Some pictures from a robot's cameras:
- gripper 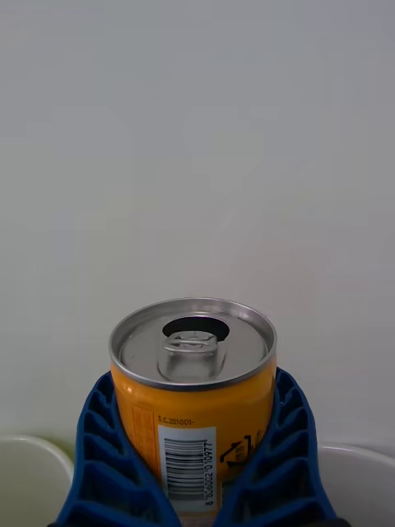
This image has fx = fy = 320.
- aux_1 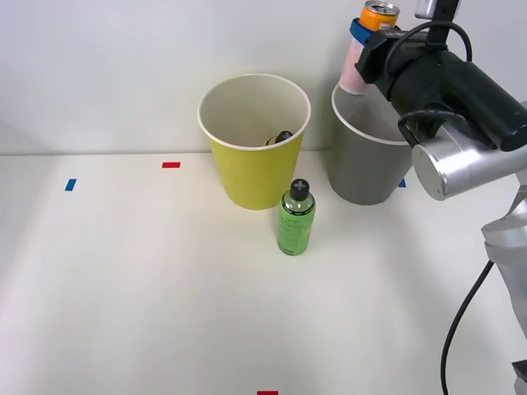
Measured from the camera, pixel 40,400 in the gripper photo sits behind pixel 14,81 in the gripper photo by 2.6 inches.
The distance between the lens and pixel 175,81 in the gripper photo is 6.1 inches.
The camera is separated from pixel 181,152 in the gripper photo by 6.4 inches.
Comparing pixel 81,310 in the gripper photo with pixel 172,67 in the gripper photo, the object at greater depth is pixel 81,310 in the gripper photo.
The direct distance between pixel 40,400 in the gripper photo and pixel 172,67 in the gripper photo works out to 9.1 inches.
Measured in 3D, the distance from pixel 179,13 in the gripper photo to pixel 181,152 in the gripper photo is 2.4 inches.
